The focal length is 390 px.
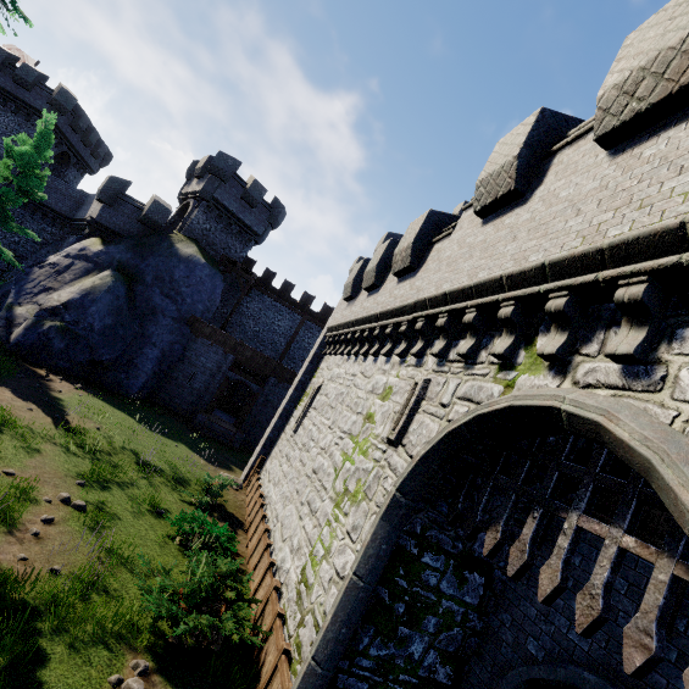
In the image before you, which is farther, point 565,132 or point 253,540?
point 253,540

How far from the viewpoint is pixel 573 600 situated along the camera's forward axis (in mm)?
5913

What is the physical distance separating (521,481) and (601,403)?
194 centimetres

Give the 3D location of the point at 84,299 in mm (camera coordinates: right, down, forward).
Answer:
(-14127, -2485, 21168)

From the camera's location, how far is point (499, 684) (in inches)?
236

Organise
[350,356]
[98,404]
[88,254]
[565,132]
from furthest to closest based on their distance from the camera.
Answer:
[88,254], [98,404], [350,356], [565,132]

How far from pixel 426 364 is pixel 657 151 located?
16.7 feet

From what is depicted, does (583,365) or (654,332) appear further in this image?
(583,365)

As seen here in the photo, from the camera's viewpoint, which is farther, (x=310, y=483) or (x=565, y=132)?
(x=310, y=483)

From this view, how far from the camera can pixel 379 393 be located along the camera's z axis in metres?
10.0

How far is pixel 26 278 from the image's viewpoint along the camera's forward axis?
2204 centimetres

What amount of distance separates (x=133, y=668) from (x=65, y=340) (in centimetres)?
1822

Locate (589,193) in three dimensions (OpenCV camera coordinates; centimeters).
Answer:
(344, -213, 544)

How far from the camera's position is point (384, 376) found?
10.3 meters

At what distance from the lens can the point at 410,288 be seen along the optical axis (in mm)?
10620

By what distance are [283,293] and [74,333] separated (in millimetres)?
17105

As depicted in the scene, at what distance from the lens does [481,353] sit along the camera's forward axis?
266 inches

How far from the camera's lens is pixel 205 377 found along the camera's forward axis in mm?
25197

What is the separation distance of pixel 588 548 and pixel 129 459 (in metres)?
14.2

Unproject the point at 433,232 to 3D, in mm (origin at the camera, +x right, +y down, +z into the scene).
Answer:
(2560, -3236, 11138)

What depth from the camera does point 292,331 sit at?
3370 centimetres

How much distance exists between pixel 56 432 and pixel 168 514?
18.7 ft

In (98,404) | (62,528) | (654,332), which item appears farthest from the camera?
(98,404)
